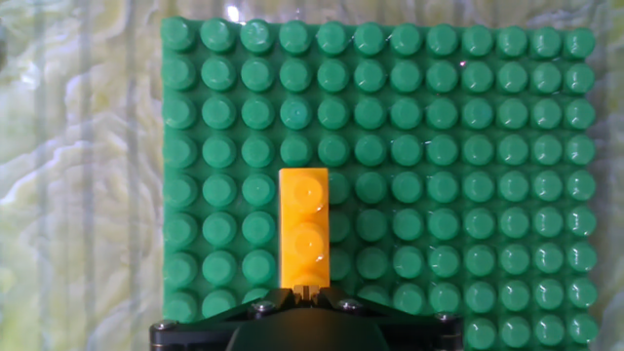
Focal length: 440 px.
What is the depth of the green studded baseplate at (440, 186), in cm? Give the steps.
Actual span ≈ 37.1 cm
Edges: (165, 179), (594, 190)
Span in pixels = √((594 - 165)² + (190 - 179)²) = 429 px
Depth = focal length · actual span / span in pixels = 440 · 37.1 / 429 = 38.1 cm
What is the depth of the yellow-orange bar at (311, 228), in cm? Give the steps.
Actual span ≈ 3.1 cm
Edges: (280, 228), (328, 228)
Span in pixels = 328 - 280 = 48 px
Depth = focal length · actual span / span in pixels = 440 · 3.1 / 48 = 28.4 cm
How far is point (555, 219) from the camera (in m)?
0.385
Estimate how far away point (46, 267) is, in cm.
39.9
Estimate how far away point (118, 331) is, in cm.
40.4
